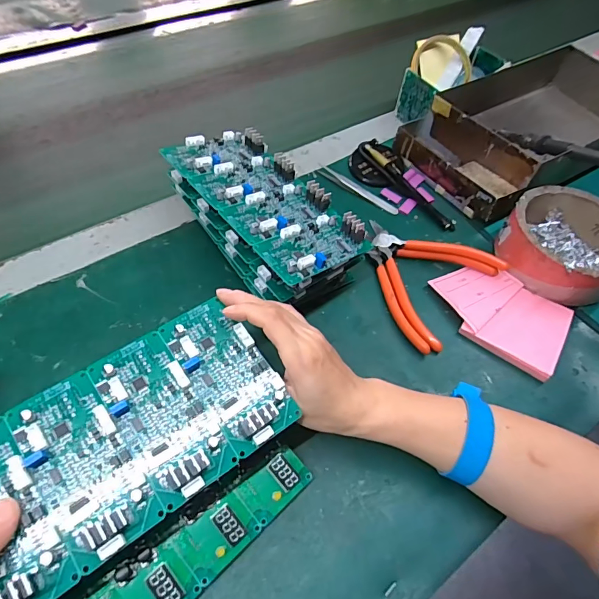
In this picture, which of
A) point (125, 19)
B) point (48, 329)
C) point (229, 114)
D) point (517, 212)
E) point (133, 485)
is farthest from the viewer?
point (125, 19)

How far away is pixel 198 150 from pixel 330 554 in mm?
369

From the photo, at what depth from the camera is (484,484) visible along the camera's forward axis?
0.294 metres

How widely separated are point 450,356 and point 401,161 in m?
0.263

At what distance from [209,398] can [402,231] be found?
30.4cm

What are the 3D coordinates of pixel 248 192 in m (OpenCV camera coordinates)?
(-0.046, -0.097, 0.380)

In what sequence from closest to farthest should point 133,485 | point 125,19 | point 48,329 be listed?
point 133,485
point 48,329
point 125,19

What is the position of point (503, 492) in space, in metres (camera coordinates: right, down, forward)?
(0.142, 0.134, 0.288)

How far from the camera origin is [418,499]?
314 mm

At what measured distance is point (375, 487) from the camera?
31.9cm

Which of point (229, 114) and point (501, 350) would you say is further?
point (229, 114)

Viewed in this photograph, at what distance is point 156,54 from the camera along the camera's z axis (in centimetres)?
65.4

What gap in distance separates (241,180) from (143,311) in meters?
0.154

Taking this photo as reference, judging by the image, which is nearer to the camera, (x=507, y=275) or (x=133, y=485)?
(x=133, y=485)

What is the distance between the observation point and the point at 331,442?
33.9cm

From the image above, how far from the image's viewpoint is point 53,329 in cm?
37.7

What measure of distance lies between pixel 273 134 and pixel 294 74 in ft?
0.559

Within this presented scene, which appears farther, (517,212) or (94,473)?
(517,212)

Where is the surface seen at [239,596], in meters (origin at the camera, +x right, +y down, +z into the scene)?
(-0.039, 0.196, 0.276)

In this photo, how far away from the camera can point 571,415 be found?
0.356 m

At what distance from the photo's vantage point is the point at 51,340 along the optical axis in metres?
0.370

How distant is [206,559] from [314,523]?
3.04 inches

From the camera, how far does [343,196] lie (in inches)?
19.49
